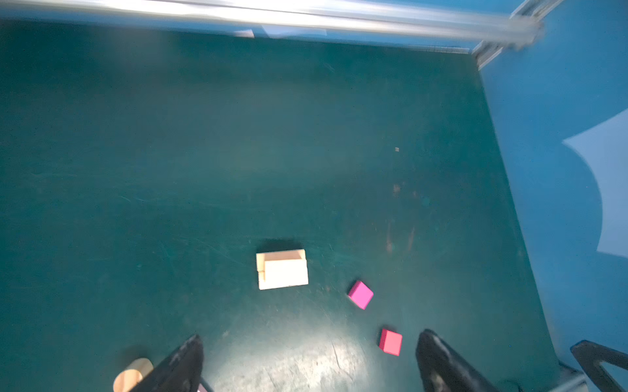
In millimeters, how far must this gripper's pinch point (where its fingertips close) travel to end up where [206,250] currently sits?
276

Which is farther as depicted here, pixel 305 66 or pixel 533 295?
pixel 533 295

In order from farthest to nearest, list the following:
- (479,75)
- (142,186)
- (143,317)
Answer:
(479,75) > (142,186) > (143,317)

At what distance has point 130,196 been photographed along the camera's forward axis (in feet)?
1.020

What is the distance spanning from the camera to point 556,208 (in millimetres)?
453

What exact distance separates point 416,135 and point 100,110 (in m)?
0.540

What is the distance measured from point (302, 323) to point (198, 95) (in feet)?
1.242

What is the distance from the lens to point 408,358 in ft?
1.246

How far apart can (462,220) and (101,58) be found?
26.61 inches

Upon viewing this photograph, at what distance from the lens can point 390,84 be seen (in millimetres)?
455

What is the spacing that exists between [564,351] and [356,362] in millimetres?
482

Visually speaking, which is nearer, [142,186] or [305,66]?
[142,186]

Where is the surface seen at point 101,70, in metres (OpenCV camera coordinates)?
(-0.306, -0.203, 0.325)

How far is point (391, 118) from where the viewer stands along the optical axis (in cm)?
44.3

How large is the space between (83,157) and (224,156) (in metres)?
0.182

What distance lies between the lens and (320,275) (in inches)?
14.27

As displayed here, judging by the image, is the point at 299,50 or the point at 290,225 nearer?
the point at 290,225

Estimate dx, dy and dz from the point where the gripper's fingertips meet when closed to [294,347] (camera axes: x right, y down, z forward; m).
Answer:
(-0.022, 0.136, 0.242)

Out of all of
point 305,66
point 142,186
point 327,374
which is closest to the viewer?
point 142,186

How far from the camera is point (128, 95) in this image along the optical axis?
1.079ft

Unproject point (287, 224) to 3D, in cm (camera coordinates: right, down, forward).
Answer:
(-3.6, 1.4, 36.1)

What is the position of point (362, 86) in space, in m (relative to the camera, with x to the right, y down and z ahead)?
(0.105, -0.241, 0.437)

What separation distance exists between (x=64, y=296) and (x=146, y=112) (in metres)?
0.255

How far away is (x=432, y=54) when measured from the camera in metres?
0.497

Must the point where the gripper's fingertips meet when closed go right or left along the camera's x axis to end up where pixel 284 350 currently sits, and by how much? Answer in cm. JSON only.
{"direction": "left", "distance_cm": 3.7}

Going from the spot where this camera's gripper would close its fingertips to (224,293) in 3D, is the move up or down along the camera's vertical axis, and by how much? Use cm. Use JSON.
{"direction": "down", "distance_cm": 5.4}

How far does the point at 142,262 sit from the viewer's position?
0.993 feet
